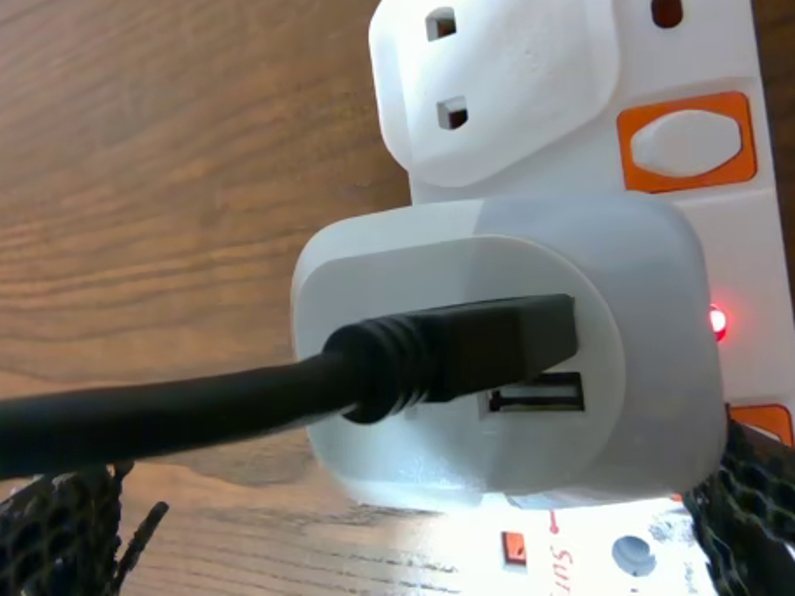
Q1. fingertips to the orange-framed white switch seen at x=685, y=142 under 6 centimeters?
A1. No.

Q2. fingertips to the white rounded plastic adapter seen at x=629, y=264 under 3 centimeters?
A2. No.

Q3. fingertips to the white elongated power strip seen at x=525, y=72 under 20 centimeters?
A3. Yes.

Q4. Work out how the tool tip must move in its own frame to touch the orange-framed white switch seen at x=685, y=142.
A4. Right 5.3 centimeters; up 5.2 centimeters; forward 2.7 centimeters.

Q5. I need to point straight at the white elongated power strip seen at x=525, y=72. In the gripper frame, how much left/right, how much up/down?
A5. Right 2.7 centimeters; up 6.2 centimeters.

